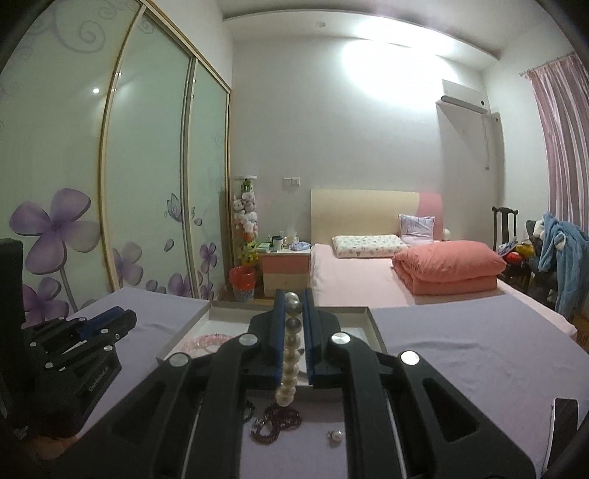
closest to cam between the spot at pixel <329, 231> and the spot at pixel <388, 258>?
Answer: The spot at pixel <388, 258>.
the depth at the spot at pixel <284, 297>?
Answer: Roughly 0.4 ft.
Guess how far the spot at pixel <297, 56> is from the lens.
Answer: Roughly 6.6 ft.
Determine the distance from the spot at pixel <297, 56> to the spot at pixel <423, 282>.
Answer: Roughly 8.6 ft.
